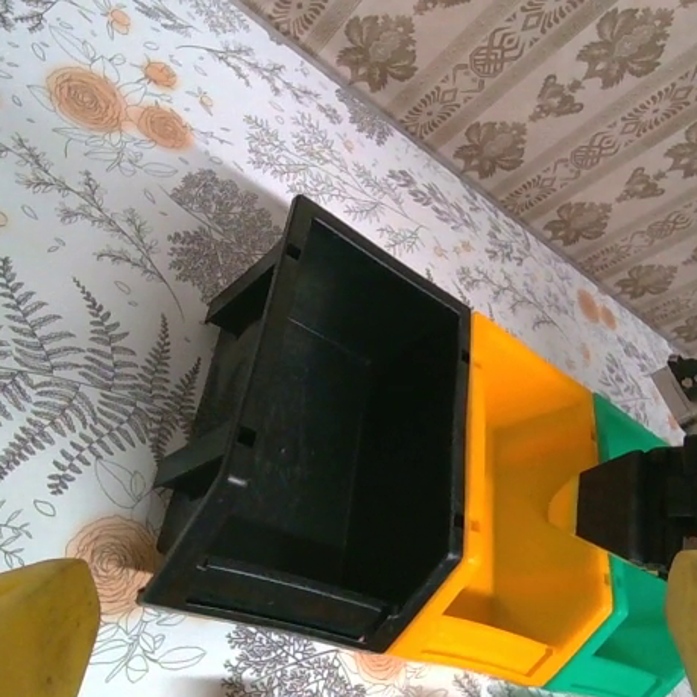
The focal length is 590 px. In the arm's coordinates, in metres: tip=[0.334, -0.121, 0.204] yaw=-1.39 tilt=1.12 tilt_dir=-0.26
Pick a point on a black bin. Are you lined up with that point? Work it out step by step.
Black bin: at (312, 524)
Where the gripper would land if lowered vertically: (49, 642)
Error right in the image ~ 0.114 m
Error up in the image ~ 0.061 m
Image right, in the arm's axes = (cos(yaw), sin(yaw)) = (cos(-1.39), sin(-1.39)) = (0.180, -0.984)
Image up, in the arm's axes = (-sin(yaw), cos(yaw)) = (0.984, 0.180)
Move = error right * image right + error up * image up = 0.114 * (0.180, -0.984) + 0.061 * (0.984, 0.180) = (0.081, -0.101) m
Target = tip + move = (0.334, -0.121) + (0.081, -0.101) = (0.415, -0.222) m
Distance to move = sqrt(0.081**2 + (-0.101)**2) = 0.129 m
Lined up (within 0.02 m)? 0.129 >= 0.02, so no
